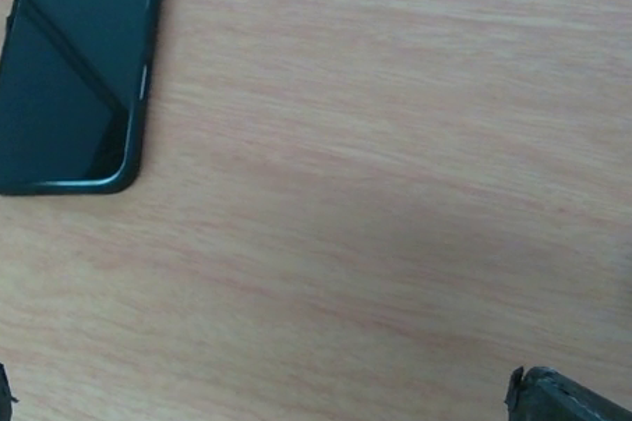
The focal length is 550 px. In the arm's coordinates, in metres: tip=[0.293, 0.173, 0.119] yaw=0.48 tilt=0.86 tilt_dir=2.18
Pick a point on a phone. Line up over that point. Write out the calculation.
Phone: at (67, 106)
Where the gripper would land: (304, 418)
Error right in the image ≈ -0.101 m
Error up in the image ≈ 0.130 m
Image right, in the arm's axes = (cos(yaw), sin(yaw)) = (cos(0.48), sin(0.48)) = (0.887, 0.462)
Image up, in the arm's axes = (-sin(yaw), cos(yaw)) = (-0.462, 0.887)
Move = error right · image right + error up · image up = -0.101 · (0.887, 0.462) + 0.130 · (-0.462, 0.887) = (-0.150, 0.069) m
Target = tip + move = (0.293, 0.173) + (-0.150, 0.069) = (0.143, 0.242) m
Distance to move = √((-0.150)² + 0.069²) = 0.165 m
Lined up to begin with (within 0.02 m)? 0.165 ≥ 0.02, so no
